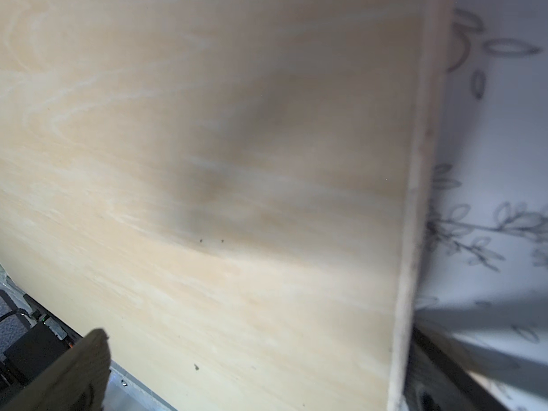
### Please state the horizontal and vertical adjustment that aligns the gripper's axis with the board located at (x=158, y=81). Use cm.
Move the gripper 2.5 cm left and 7.3 cm up.

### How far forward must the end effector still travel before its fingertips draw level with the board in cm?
1.9 cm or so.

